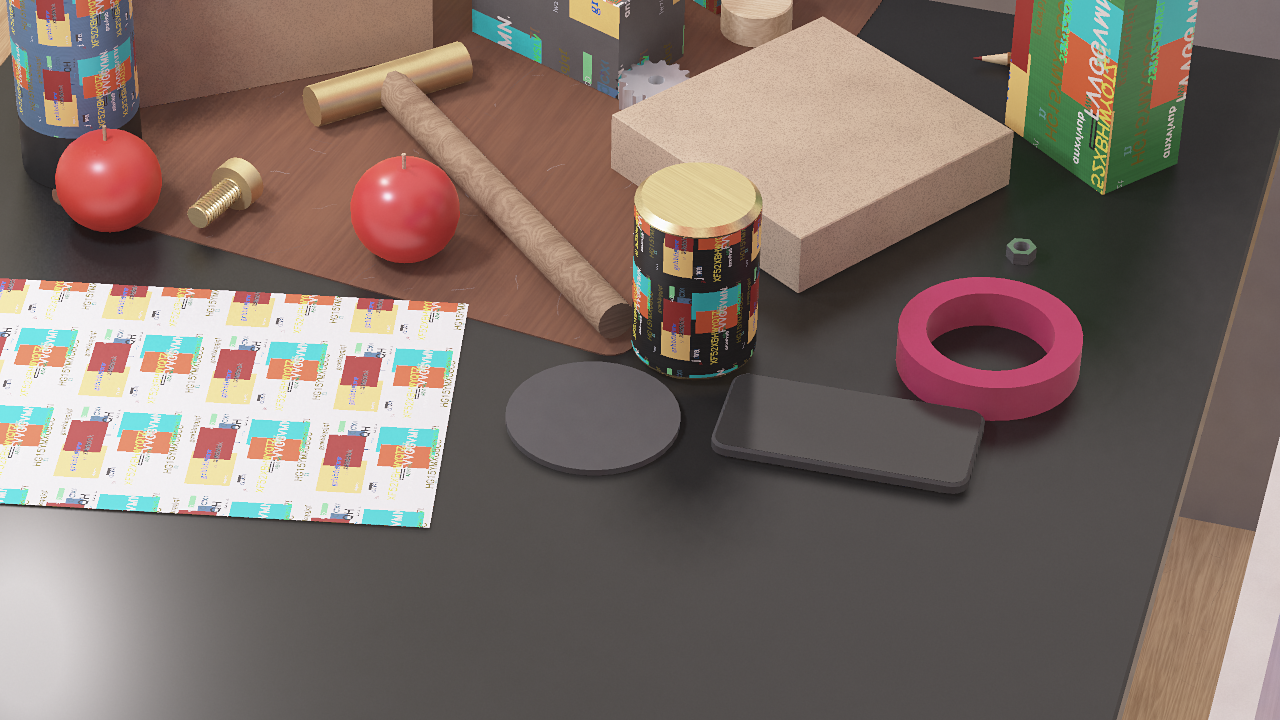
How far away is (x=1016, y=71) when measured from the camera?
2363mm

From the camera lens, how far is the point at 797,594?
2.024m

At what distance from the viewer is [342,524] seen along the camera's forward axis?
206.4 cm

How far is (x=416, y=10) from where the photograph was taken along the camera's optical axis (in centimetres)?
242.0

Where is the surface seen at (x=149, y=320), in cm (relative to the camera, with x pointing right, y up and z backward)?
(-29.3, 2.4, -220.9)

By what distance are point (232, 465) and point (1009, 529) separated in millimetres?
441

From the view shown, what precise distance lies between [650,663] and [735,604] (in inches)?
2.65

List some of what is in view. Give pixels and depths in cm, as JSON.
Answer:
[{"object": "nut", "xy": [1021, 251], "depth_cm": 226.9}]

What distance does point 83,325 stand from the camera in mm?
2204

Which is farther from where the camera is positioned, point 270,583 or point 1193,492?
point 1193,492

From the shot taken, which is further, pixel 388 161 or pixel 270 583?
pixel 388 161

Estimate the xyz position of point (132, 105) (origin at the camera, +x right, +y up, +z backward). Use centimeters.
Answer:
(-31.6, 15.9, -230.5)

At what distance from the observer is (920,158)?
7.501 ft

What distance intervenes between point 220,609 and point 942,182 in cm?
55.8

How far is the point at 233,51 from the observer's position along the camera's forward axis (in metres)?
2.388

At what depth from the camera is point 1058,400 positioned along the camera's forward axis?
216.0cm

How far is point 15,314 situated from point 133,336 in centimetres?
7.5

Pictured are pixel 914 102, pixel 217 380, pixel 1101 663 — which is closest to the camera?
pixel 1101 663
